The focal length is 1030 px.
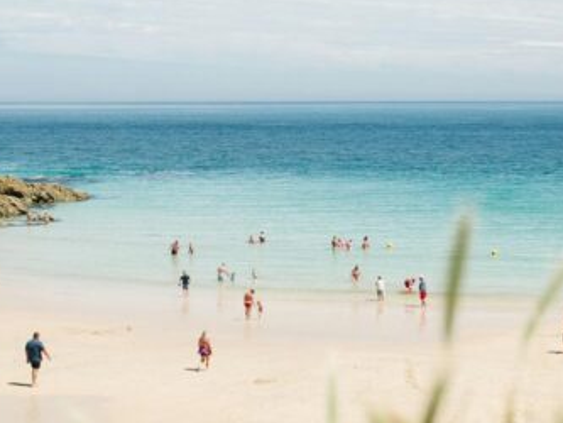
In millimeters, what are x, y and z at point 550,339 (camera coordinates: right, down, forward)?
(7782, 3720, 29331)

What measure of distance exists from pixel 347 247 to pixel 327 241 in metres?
3.89

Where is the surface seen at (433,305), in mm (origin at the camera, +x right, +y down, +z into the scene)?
(5614, 3467, 37717)

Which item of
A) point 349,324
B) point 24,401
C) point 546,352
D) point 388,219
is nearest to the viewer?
point 24,401

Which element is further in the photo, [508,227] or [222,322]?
[508,227]

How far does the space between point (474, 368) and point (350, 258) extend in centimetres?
2146

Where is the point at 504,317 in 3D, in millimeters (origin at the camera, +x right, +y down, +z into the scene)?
(7225, 3441, 32914)

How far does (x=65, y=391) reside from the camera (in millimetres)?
24396

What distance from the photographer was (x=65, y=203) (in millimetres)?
70967

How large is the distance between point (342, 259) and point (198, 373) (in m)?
20.7

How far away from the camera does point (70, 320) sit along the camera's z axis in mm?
33616

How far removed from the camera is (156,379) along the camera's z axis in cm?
2542

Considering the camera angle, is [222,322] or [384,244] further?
[384,244]

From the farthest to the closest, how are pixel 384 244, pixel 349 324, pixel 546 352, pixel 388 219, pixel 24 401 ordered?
pixel 388 219, pixel 384 244, pixel 349 324, pixel 546 352, pixel 24 401

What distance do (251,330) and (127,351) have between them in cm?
448

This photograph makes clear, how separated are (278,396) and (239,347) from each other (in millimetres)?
6088

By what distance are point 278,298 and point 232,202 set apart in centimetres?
3604

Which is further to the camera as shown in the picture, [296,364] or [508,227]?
[508,227]

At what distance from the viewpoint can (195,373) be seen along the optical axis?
85.6 ft

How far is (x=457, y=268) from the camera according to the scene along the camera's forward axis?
1.51 m

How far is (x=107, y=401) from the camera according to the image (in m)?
23.2

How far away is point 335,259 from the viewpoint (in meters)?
46.3

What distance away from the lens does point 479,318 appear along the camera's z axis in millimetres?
32614
